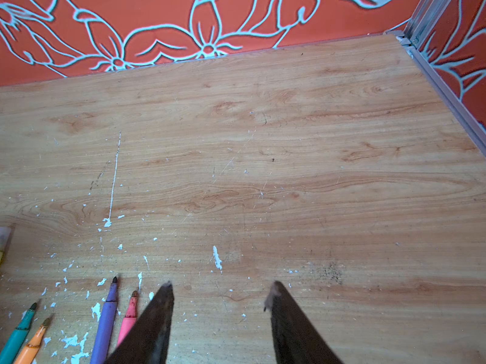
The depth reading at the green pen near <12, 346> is nine inches.
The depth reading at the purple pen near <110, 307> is ten inches.
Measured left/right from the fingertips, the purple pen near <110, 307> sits five inches left.
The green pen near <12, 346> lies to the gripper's left.
